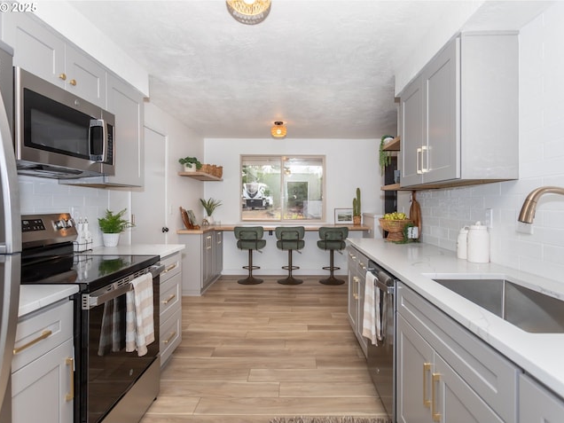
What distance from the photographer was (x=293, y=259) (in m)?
5.92

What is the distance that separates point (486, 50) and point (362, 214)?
14.3ft

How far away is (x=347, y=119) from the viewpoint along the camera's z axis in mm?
4546

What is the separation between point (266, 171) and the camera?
6109mm

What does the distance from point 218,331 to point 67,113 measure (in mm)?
2438

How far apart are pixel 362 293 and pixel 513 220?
119 cm

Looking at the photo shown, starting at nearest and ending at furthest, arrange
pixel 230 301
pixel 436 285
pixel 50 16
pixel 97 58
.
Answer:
pixel 436 285, pixel 50 16, pixel 97 58, pixel 230 301

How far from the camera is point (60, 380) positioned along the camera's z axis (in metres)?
1.33

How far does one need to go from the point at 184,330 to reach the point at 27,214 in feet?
6.44

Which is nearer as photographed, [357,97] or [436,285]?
[436,285]

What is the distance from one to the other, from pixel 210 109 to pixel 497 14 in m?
3.17

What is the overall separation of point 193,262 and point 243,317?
126cm

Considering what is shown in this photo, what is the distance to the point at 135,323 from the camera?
1820 millimetres

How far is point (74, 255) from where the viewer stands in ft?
7.23

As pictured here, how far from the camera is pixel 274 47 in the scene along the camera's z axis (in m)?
2.44

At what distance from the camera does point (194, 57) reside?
2.61m

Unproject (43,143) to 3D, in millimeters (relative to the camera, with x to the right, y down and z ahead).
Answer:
(-1164, -333, 1594)

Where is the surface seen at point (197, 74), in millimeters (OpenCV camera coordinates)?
(-770, -1242, 2979)

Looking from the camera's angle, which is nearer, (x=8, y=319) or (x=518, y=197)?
(x=8, y=319)

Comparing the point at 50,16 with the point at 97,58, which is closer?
the point at 50,16

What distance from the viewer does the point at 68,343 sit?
1375 millimetres

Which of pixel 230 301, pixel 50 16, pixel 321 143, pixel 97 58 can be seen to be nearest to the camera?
pixel 50 16

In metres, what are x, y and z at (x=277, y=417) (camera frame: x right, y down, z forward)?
(-0.03, 1.26, 2.01)
